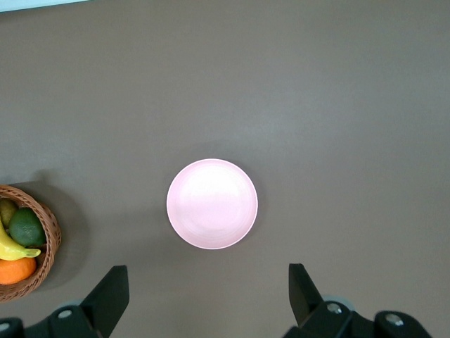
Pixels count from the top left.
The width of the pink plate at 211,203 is 19.7 cm.
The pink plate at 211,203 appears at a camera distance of 60.4 cm.
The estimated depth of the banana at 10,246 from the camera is 53.5 cm.
